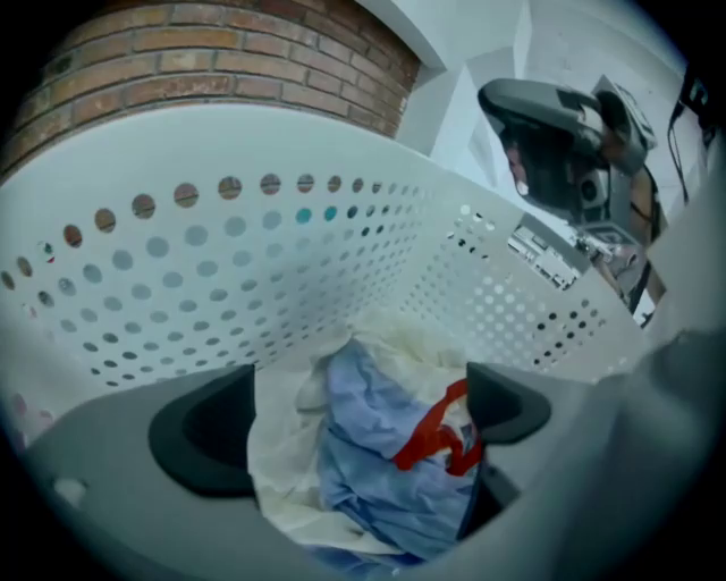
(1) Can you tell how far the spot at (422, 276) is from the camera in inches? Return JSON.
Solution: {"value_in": 8.2}
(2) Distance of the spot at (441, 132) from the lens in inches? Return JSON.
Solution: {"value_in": 20.7}
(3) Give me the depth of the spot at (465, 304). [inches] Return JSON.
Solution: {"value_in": 7.1}
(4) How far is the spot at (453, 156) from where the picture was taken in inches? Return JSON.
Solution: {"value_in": 27.5}
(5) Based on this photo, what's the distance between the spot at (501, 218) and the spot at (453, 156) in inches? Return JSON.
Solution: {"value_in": 34.7}
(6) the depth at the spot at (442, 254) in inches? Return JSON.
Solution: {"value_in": 7.2}
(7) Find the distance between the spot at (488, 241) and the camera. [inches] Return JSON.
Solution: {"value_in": 5.7}
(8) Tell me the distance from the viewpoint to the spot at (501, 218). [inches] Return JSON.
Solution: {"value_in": 5.2}
